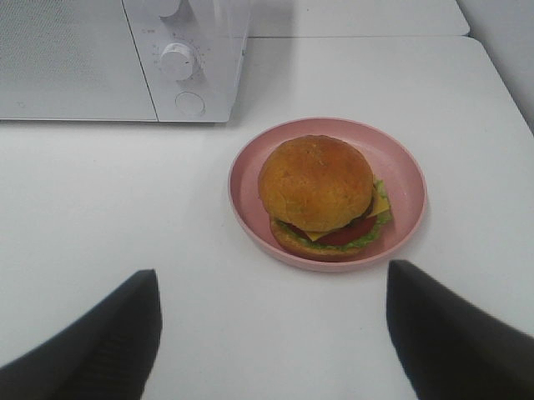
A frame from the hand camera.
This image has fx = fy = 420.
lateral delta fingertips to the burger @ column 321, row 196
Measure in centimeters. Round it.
right 5 centimeters
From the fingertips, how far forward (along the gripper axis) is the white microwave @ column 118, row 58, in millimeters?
395 millimeters
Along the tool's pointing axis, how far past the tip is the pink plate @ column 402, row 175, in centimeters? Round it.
33 centimeters
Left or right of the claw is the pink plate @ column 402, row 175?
right
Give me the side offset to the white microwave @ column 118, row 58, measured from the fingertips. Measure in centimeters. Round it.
left 16 centimeters
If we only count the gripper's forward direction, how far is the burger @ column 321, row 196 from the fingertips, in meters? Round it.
0.22 meters
